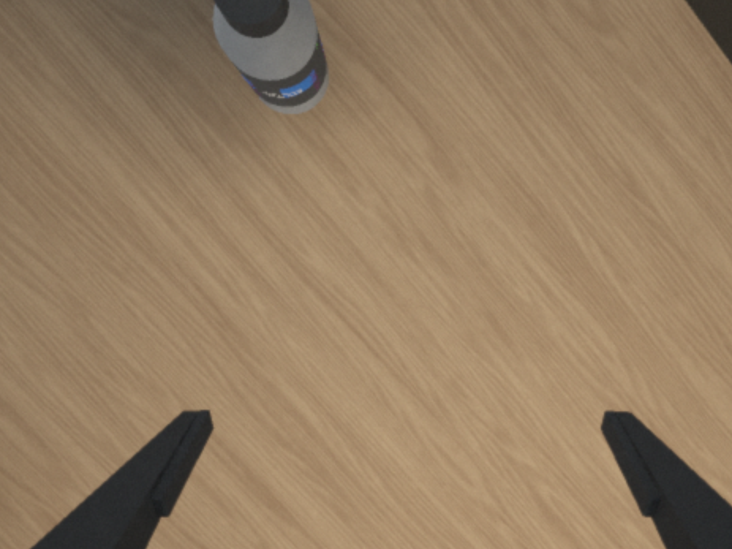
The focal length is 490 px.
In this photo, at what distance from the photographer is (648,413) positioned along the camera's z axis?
0.31 m

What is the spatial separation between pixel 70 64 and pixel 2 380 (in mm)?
198

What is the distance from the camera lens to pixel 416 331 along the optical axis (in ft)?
1.04

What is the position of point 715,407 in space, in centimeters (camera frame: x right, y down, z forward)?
(24.2, 9.2, 31.2)

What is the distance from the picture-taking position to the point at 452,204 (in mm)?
314

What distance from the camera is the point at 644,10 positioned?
0.31 meters

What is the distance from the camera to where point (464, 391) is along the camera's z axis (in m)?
0.32

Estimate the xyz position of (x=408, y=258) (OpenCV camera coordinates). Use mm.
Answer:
(29, -10, 316)

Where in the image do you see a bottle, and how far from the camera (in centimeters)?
[269,32], 22.8 centimeters

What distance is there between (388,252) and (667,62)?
0.22m

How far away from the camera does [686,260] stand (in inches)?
12.18

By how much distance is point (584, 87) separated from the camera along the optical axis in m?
0.31

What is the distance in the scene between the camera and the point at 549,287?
0.31 m
